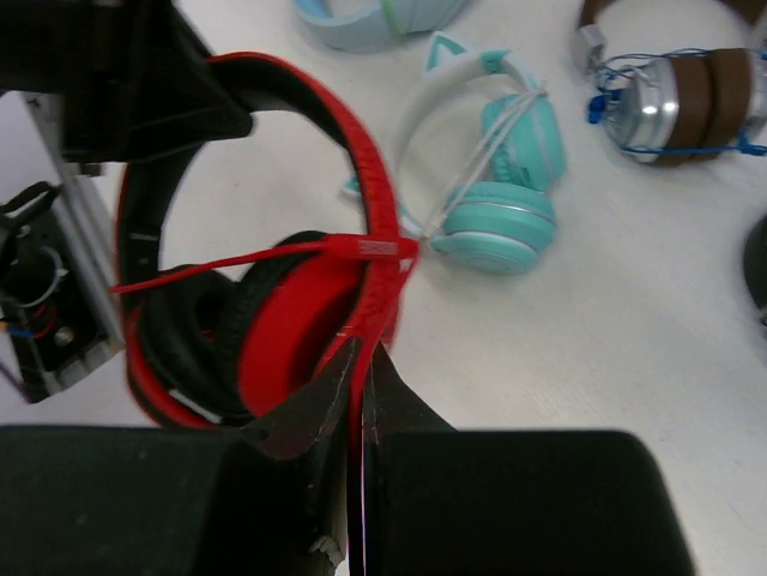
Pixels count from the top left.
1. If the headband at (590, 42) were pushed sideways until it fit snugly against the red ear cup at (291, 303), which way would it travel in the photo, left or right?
left
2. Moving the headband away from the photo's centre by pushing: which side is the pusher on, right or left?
left
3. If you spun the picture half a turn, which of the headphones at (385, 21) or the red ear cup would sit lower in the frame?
the headphones
